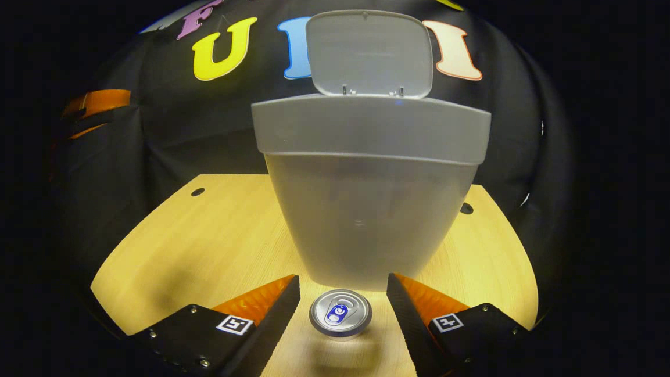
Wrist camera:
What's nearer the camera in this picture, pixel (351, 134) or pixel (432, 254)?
Pixel (351, 134).

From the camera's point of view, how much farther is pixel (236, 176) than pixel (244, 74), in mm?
Approximately 147 mm.

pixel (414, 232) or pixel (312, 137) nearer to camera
Pixel (312, 137).

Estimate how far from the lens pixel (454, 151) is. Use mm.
Approximately 107 mm.

